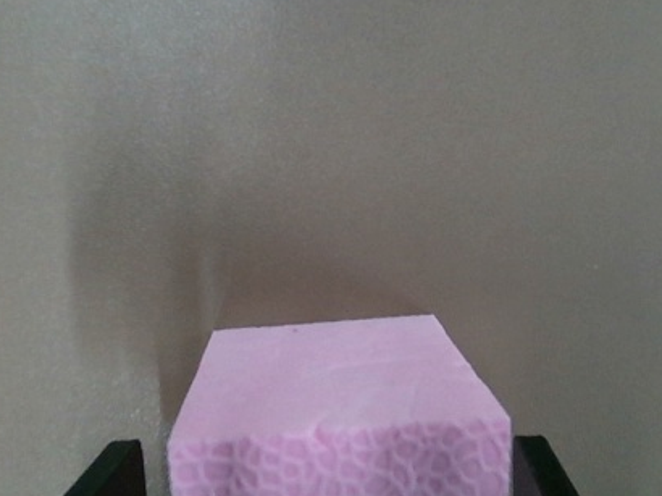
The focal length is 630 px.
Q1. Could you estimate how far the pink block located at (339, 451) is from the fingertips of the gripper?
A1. 6 centimeters

